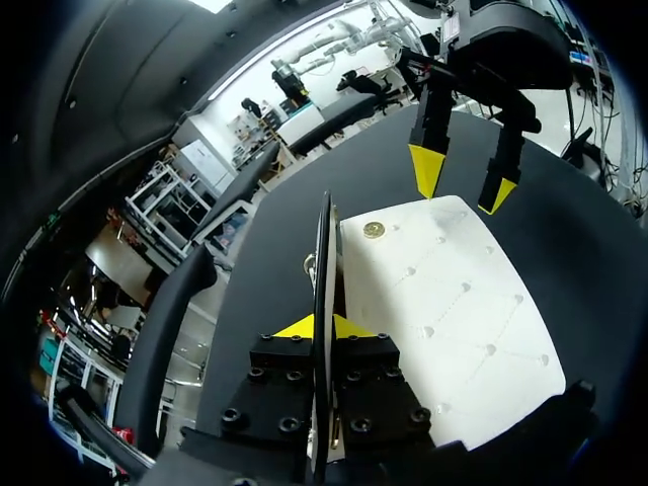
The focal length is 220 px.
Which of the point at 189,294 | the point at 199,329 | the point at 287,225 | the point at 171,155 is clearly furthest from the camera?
the point at 171,155

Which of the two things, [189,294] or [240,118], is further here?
[240,118]

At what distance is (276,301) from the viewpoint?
1.096 ft

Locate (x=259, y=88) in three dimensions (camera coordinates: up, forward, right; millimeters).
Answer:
(3838, 4226, -1611)

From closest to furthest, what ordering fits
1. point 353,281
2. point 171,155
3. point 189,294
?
point 353,281 → point 189,294 → point 171,155

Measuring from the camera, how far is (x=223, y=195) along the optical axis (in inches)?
78.61

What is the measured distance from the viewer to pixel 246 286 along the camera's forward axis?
0.428 meters

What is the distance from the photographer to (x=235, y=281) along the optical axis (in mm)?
476

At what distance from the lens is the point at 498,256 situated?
116 millimetres

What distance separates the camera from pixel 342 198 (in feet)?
1.400

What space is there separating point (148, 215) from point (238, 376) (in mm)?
3434

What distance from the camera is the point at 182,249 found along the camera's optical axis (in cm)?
275.5

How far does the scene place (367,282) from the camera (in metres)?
0.148

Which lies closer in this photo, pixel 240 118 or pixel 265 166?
pixel 265 166

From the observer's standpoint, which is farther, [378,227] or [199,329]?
[199,329]

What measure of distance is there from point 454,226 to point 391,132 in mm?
484

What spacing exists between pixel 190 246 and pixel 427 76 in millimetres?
3620

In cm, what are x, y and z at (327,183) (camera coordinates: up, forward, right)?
(14.5, 52.9, 1.0)

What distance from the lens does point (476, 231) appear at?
14.0 cm

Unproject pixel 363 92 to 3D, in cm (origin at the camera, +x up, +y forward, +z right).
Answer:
(274.1, 322.5, 74.3)

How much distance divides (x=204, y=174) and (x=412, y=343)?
15.754ft

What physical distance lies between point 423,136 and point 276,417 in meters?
0.173
